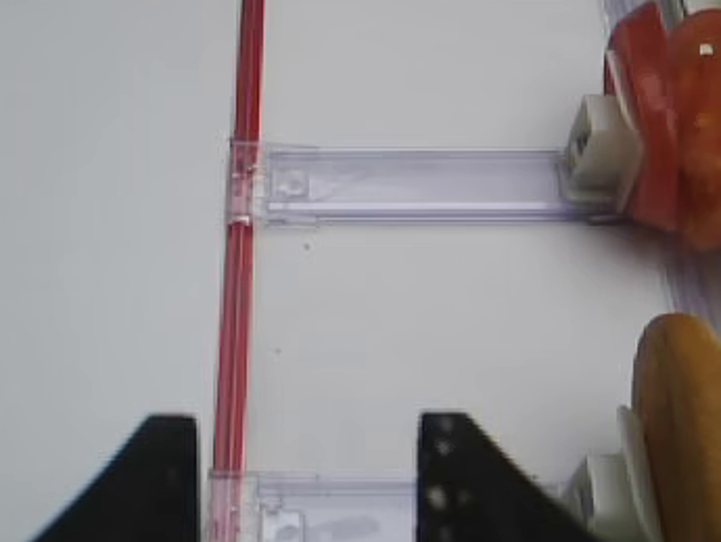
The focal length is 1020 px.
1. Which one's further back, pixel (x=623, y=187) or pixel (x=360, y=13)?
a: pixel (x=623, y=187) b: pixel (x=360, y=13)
b
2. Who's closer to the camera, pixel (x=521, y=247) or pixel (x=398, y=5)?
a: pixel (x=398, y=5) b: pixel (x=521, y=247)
b
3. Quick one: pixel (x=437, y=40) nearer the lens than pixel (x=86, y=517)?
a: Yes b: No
b
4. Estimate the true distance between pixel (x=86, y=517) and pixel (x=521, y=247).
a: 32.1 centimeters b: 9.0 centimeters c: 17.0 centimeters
a
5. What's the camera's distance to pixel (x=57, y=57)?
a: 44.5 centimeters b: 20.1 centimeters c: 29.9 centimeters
a
